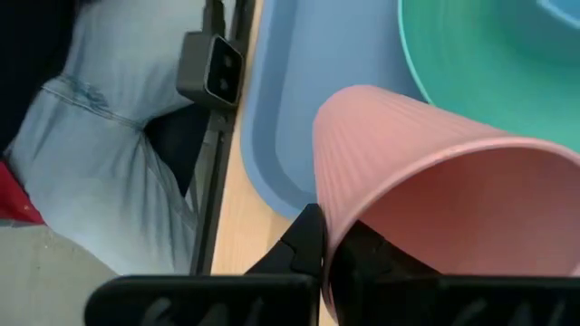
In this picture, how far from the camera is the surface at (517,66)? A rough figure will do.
It's about 19 cm away.

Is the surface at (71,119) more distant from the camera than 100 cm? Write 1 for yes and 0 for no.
0

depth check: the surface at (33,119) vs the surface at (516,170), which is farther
It's the surface at (33,119).

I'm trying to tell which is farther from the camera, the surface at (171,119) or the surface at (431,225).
The surface at (171,119), I'd say.

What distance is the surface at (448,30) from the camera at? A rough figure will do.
20 cm from the camera.

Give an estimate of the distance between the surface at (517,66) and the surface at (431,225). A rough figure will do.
approx 14 cm

